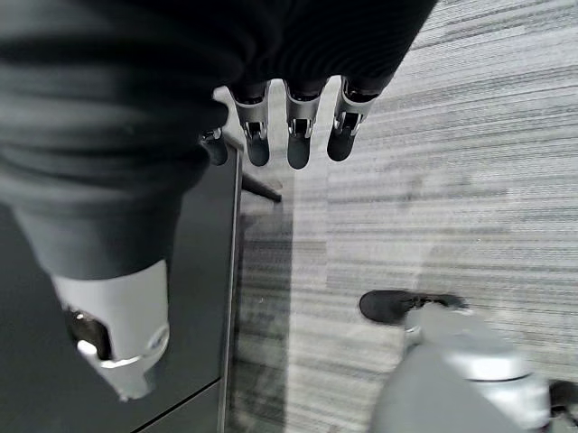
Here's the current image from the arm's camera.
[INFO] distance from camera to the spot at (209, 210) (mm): 416
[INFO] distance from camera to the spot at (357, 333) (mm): 624
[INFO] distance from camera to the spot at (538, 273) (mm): 496
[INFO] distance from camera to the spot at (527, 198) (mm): 509
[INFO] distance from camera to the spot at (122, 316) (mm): 69
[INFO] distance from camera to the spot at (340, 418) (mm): 629
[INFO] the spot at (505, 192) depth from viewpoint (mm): 525
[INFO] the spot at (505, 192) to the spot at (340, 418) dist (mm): 570
